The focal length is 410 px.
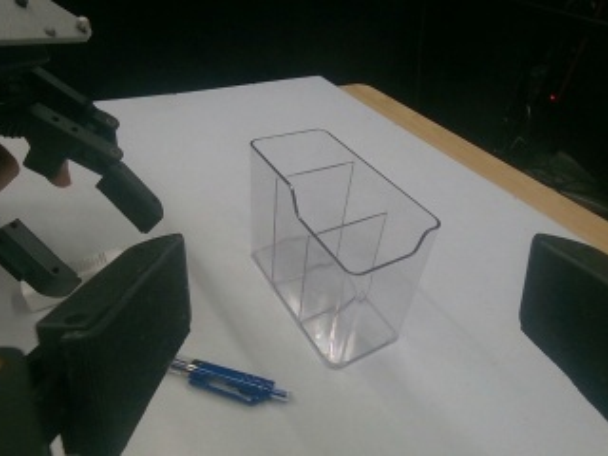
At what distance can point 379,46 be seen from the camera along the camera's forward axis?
1400mm

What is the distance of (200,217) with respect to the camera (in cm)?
37.3

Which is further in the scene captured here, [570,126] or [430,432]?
[570,126]

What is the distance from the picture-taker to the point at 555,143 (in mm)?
1977

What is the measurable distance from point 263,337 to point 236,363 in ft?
0.09

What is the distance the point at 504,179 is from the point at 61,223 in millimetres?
486

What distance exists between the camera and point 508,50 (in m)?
1.47

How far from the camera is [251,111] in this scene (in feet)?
1.85

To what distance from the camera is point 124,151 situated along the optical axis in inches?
17.73

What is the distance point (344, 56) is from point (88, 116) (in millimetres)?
1224

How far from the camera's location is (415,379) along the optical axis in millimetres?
259

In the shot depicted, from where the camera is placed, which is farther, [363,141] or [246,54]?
[246,54]

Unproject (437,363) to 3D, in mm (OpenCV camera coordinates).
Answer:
(88, 89, 269)

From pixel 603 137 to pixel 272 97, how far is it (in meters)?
1.76

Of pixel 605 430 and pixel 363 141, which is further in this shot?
pixel 363 141

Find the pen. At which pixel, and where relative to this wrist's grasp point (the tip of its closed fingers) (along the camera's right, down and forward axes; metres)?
[232, 379], offset (-0.052, 0.079, 0.127)

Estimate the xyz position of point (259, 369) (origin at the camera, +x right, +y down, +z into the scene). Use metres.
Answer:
(-0.028, 0.088, 0.256)

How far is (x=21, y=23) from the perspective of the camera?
187 millimetres

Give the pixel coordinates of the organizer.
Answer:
[342, 247]
